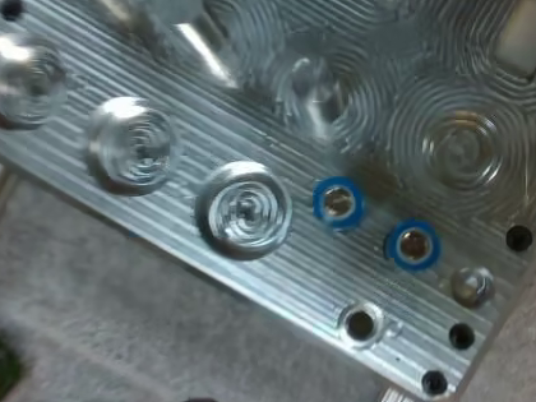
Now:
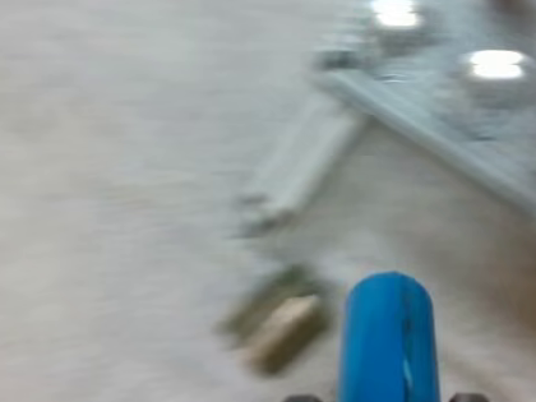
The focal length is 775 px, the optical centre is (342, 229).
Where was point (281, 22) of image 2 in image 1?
out of view
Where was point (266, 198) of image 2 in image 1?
out of view
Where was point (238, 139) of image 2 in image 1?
out of view
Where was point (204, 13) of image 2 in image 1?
out of view
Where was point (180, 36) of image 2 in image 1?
out of view
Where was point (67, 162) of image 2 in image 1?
out of view
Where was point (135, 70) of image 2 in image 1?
out of view
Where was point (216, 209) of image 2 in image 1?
out of view
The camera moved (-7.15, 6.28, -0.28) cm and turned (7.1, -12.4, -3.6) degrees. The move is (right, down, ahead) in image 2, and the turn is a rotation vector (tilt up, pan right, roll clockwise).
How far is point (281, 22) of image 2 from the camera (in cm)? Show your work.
In image 1: out of view, so can't triangulate
Estimated depth: about 41.6 cm
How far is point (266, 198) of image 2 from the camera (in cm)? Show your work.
In image 1: out of view, so can't triangulate
Estimated depth: about 37.9 cm
